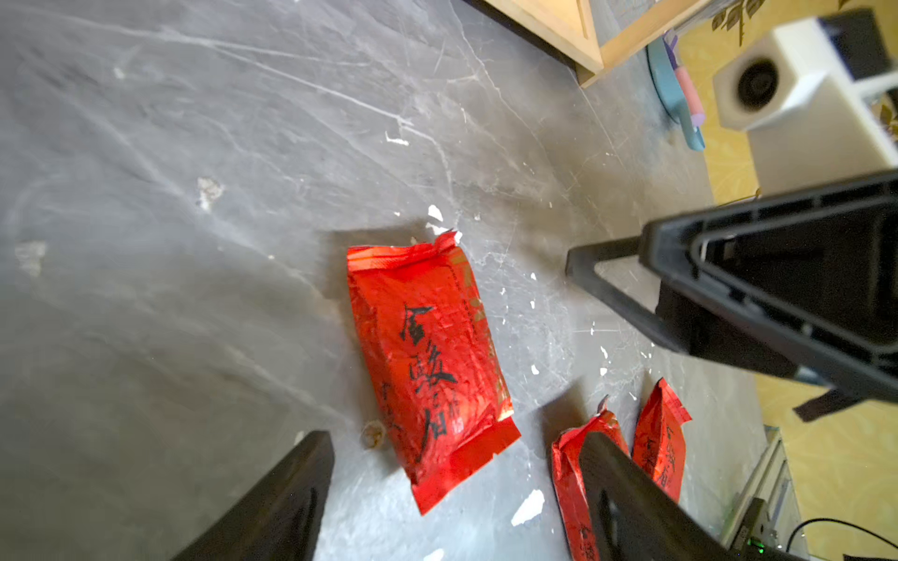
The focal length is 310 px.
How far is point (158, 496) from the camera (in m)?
0.090
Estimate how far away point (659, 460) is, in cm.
23.1
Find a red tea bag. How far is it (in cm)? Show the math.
Pixel: (441, 390)
Edge pixels: (373, 385), (494, 349)
Apparent span = √((494 − 373)² + (385 − 349)²) = 126 px
Real span ≈ 5.4 cm
Depth = focal length × real span ÷ apparent span = 310 × 5.4 ÷ 126 = 13.3 cm
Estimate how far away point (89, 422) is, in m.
0.085
